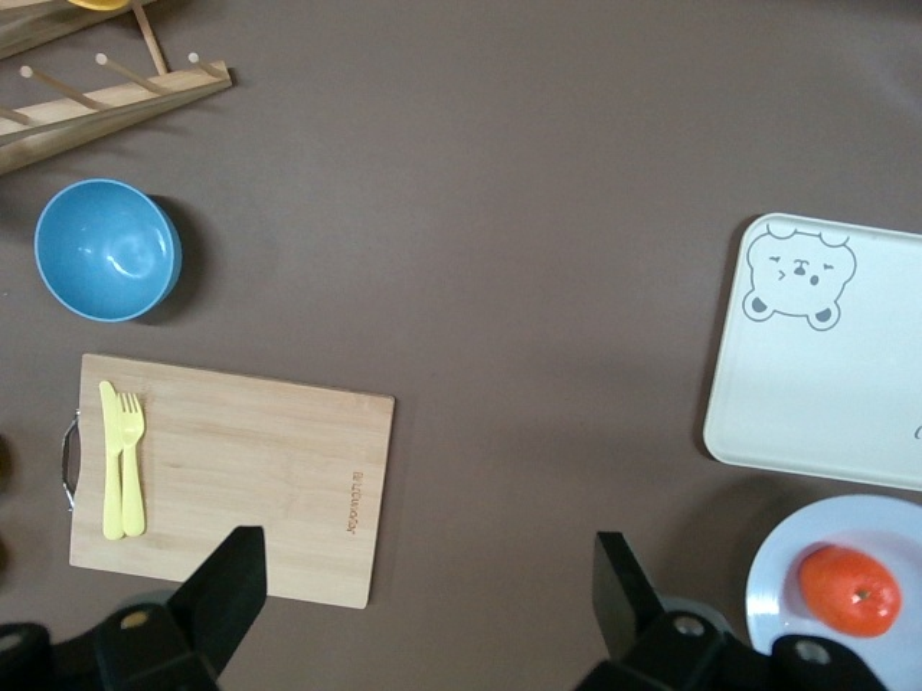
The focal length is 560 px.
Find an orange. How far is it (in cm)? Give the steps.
Pixel: (850, 589)
Endpoints: (830, 627), (866, 554)
Size in the image = √((866 - 830)² + (627 - 554)²) = 81 px
True size ≈ 8.7 cm
Depth = focal length × true size / size in the image = 560 × 8.7 / 81 = 60.1 cm
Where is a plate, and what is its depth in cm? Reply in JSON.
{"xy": [808, 547], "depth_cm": 60.2}
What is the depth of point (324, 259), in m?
0.581
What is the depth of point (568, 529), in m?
0.612
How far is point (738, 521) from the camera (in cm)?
61.2
